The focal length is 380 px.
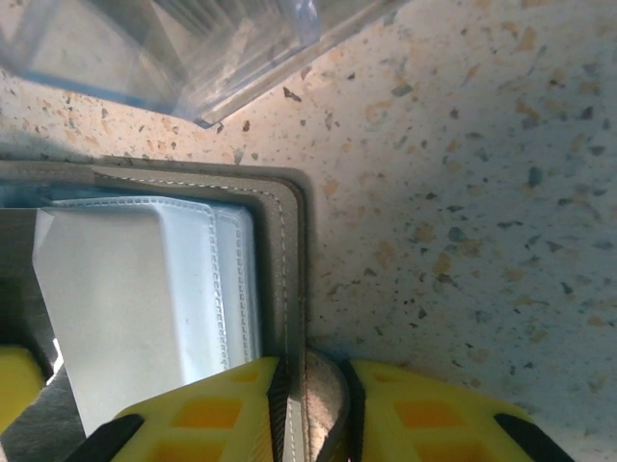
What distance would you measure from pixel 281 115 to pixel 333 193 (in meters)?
0.019

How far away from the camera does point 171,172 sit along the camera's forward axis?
0.290 ft

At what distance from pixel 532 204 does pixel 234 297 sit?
0.061 meters

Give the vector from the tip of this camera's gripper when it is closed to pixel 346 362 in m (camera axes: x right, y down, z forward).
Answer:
(0.007, -0.005, -0.005)

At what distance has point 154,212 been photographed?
0.277 feet

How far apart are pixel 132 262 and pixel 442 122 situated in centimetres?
7.5

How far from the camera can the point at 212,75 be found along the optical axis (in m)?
0.074

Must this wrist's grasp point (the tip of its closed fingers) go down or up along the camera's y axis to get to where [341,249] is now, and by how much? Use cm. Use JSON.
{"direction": "up", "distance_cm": 3.1}

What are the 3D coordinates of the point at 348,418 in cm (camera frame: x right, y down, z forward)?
(0.8, 3.7, 7.6)

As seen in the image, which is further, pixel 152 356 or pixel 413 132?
pixel 152 356

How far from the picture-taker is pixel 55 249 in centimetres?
9.6

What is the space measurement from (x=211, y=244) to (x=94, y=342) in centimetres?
5.3

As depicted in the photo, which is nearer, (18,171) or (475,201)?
(475,201)

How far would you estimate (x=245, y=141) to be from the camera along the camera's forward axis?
0.080 meters

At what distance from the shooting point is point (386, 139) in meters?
0.069

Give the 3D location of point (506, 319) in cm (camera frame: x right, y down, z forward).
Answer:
(3.8, 1.6, 7.2)

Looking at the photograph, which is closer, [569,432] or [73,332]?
[569,432]

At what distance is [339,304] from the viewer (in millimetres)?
85

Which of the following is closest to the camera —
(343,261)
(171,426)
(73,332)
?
(171,426)

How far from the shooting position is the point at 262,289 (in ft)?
0.284

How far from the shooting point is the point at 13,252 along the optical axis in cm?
10.6

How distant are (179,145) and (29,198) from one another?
0.055 m

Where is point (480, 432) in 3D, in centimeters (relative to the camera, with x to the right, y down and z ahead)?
(2.6, 3.0, 5.7)

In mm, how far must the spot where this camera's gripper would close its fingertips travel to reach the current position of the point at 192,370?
31

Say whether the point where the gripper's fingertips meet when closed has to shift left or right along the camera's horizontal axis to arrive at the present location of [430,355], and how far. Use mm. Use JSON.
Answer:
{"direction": "right", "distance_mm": 25}

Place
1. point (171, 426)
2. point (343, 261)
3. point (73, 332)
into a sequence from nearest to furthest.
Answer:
point (171, 426) → point (343, 261) → point (73, 332)

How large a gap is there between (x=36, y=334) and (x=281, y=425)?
0.083m
